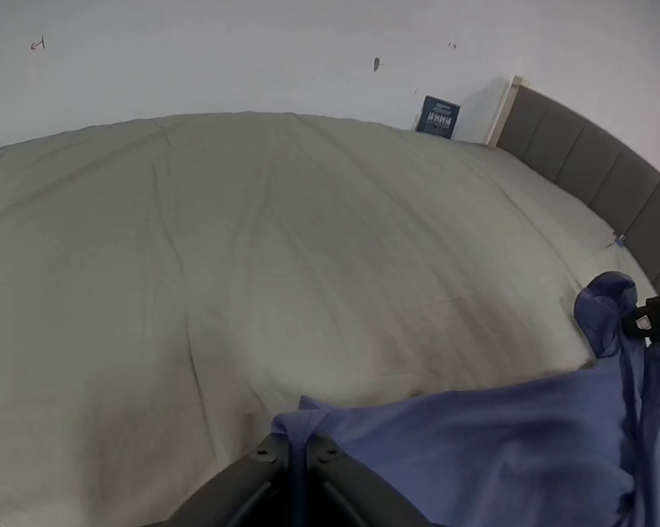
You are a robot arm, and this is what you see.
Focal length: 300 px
1. Is the spot at (x=289, y=48) or the spot at (x=430, y=322) the nearer one?
The spot at (x=430, y=322)
2. Need depth of the spot at (x=511, y=180) from the camera.
739 millimetres
3. what is distance of the spot at (x=461, y=101) to the camera
1012 millimetres
4. Length of the straight line joining the spot at (x=289, y=48) and the spot at (x=511, y=180)?
711 millimetres
5. how much further back is the spot at (x=485, y=90) compared to the spot at (x=563, y=324)
679 millimetres
6. Please give distance of the spot at (x=508, y=148) from the spot at (x=485, y=90).
251 millimetres
7. how far is the spot at (x=430, y=322) from the spot at (x=563, y=324) in real life
234 millimetres
